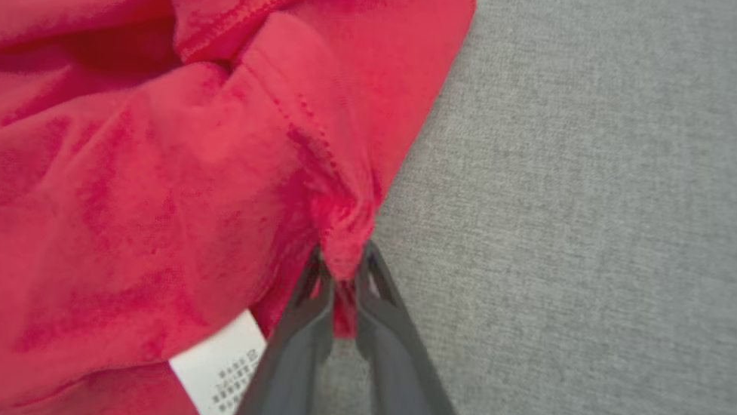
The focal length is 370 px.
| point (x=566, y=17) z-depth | 6.6 in |
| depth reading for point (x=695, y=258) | 4.8 in |
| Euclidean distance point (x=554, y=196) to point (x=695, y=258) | 1.8 in |
